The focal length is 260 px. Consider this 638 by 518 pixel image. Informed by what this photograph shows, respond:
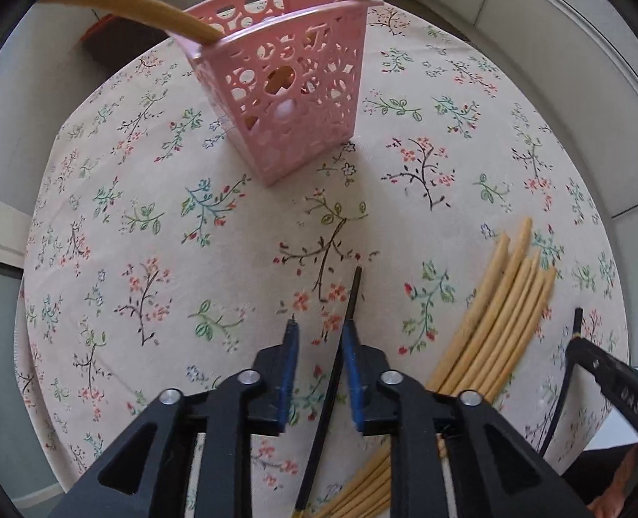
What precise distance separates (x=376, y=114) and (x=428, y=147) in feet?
0.148

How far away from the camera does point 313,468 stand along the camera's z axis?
11.6 centimetres

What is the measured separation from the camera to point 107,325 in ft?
0.447

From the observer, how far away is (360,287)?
13.9 cm

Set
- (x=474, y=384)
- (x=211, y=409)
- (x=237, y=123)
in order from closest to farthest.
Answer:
(x=211, y=409) → (x=237, y=123) → (x=474, y=384)

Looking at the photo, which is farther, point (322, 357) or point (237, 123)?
point (322, 357)

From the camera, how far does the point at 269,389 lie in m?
0.070

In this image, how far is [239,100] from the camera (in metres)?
0.085

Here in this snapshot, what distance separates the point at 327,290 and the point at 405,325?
4.7 cm

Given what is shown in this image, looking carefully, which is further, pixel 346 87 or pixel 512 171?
pixel 512 171

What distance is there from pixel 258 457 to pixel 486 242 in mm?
195

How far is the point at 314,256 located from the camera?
14.4 cm

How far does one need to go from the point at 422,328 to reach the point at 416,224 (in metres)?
0.061

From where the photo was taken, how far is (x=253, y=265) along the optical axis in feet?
0.471

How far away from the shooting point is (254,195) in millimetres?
153

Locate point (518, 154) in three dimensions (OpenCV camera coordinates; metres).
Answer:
(0.168, -0.090, 0.158)

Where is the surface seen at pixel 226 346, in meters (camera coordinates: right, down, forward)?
(-0.052, 0.049, 0.134)

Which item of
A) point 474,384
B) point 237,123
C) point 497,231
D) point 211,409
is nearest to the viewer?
point 211,409

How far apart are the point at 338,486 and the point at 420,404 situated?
0.362ft

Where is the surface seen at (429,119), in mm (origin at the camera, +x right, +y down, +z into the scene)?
(83, -107, 164)

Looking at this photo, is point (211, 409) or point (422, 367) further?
point (422, 367)

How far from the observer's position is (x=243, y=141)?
0.110 metres

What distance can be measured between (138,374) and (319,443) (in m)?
0.123
